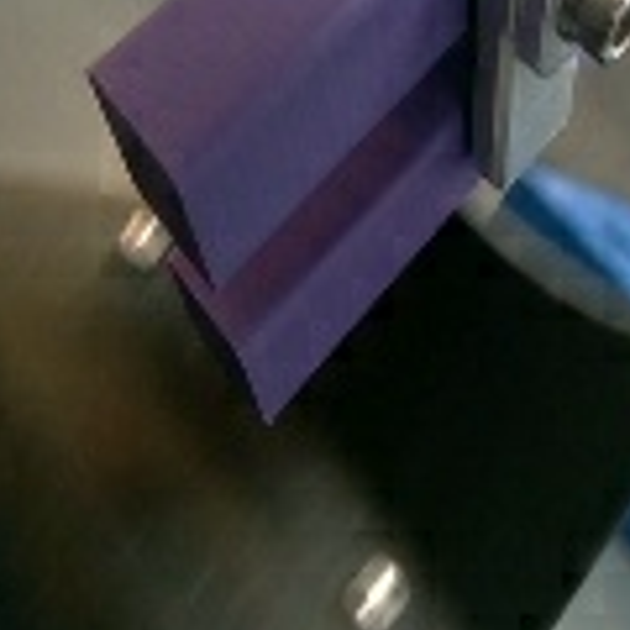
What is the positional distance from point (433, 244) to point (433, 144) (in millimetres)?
32

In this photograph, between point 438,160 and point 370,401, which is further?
point 370,401

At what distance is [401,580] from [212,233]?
65 millimetres

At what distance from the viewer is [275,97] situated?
10.1 cm

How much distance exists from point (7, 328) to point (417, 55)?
0.252ft

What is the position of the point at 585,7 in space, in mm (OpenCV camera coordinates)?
(38, -32, 109)

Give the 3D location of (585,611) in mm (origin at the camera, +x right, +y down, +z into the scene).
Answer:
(71, 58, 211)

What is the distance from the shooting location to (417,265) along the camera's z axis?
16.7 cm

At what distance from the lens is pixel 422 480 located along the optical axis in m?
0.166

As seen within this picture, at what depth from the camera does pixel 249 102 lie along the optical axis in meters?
0.100

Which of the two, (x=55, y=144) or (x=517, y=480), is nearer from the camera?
(x=517, y=480)

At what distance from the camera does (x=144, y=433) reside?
0.147 meters

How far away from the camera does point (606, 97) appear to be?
0.569 metres

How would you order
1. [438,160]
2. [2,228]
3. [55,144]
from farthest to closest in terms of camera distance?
[55,144], [2,228], [438,160]

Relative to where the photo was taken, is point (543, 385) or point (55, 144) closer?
point (543, 385)

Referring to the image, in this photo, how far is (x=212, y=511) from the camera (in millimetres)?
144

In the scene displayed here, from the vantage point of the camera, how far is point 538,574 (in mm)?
152

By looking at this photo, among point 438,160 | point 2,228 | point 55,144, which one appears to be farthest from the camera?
point 55,144

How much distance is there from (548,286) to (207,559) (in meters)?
0.071

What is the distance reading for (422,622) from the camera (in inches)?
6.13

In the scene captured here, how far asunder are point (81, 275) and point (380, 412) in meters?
0.063

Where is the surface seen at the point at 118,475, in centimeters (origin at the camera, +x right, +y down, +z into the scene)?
(-3.1, 1.9, 13.7)

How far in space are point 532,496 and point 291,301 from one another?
0.190ft
